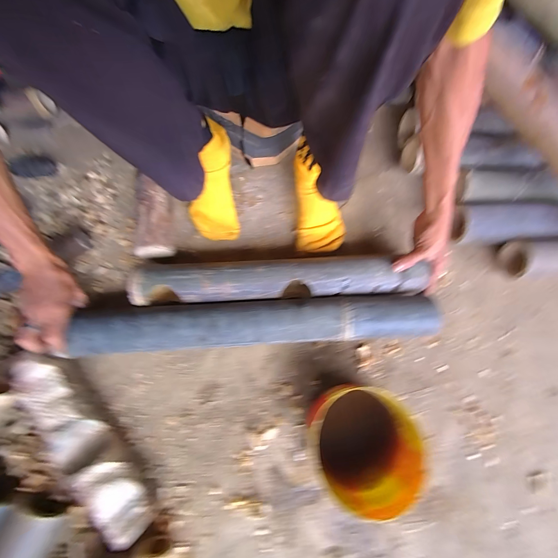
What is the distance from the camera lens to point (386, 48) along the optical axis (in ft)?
0.50

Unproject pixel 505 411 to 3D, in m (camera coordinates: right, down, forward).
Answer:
(0.379, 0.222, 0.440)

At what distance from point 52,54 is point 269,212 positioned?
388 millimetres

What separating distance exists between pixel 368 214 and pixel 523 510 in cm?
55.0

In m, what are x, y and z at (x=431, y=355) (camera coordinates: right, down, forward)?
(0.275, 0.138, 0.475)

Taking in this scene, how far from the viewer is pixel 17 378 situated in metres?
0.38

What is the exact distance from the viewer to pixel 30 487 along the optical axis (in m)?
0.36

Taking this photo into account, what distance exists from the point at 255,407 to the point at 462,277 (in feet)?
1.51

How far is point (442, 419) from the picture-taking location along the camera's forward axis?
0.45m

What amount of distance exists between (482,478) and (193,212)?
2.210 feet

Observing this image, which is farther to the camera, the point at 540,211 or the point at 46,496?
the point at 540,211

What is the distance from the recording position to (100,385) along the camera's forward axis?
0.44 m

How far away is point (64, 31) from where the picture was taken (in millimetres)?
175

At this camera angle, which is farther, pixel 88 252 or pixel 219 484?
pixel 88 252

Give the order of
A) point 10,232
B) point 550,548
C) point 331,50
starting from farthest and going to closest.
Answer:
point 550,548 > point 10,232 > point 331,50

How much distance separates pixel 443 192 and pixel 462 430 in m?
0.39

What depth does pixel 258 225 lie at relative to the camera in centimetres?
54.5

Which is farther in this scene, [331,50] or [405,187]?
[405,187]

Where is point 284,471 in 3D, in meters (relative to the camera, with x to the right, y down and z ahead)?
(0.009, 0.309, 0.422)

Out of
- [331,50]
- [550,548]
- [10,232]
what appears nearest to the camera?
[331,50]

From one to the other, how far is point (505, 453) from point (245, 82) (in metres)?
0.69

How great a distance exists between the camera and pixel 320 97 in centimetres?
22.4

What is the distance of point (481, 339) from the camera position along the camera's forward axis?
48.2 cm
